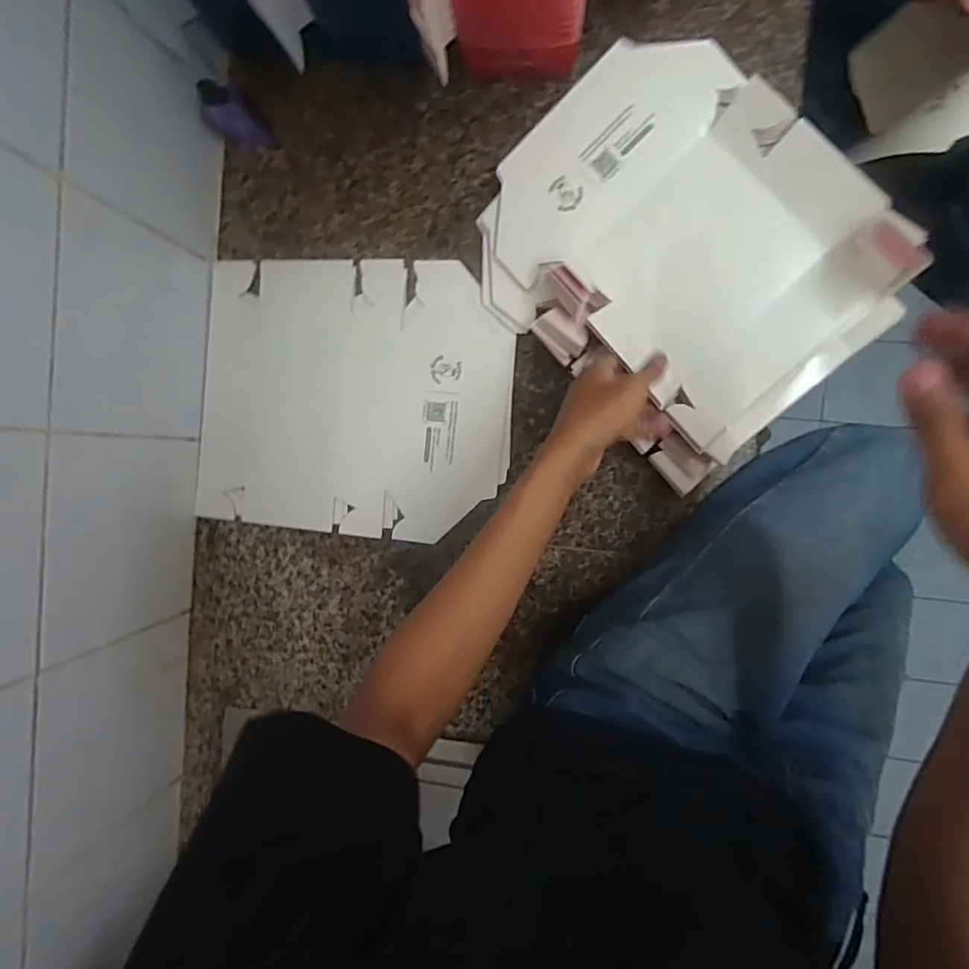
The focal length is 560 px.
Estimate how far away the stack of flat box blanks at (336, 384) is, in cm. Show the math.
Opposite edges: (203, 400), (511, 400)
True size ≈ 34.1 cm
Apparent size = 511 − 203 = 308 px
Distance from the camera = focal length × true size / apparent size = 560 × 34.1 / 308 = 62.0 cm
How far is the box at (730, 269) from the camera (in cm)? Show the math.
Opposite edges: (550, 110), (820, 383)
True size ≈ 36.9 cm
Apparent size = √((820 − 550)² + (383 − 110)²) = 384 px
Distance from the camera = focal length × true size / apparent size = 560 × 36.9 / 384 = 53.8 cm
